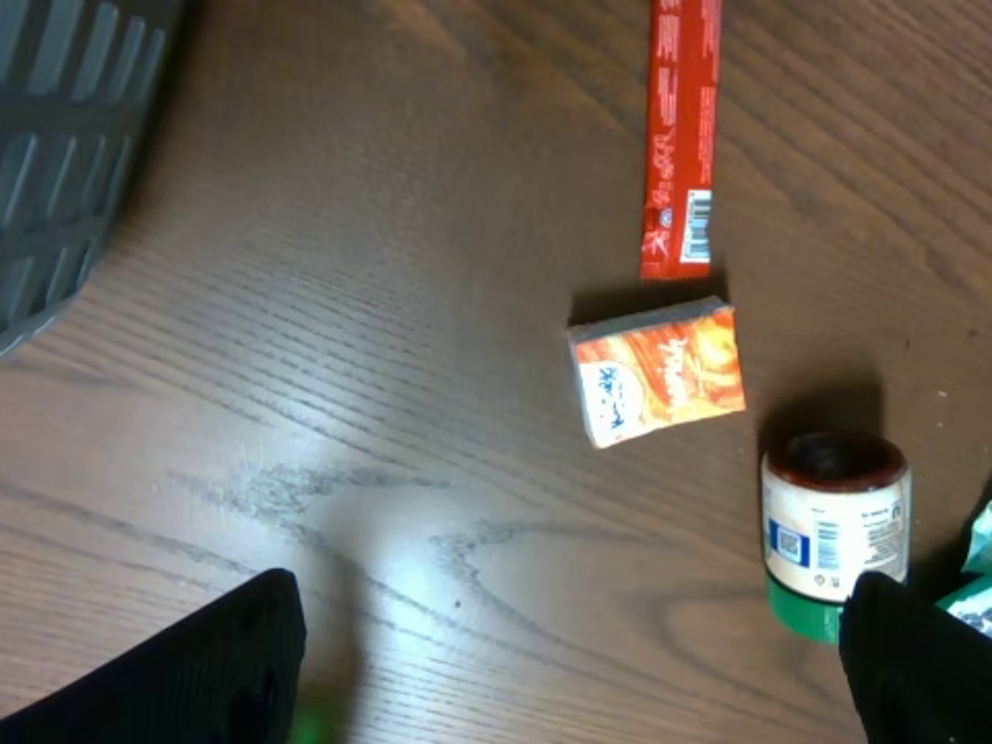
Relative to the gripper's fingertips, which is closer, the green lid at (807, 616) or the small orange box at (656, 360)?
The small orange box.
Is the straight-line distance from the robot's fingertips to the red stick pack at (670, 75) more than 14 inches? Yes or no?
No.
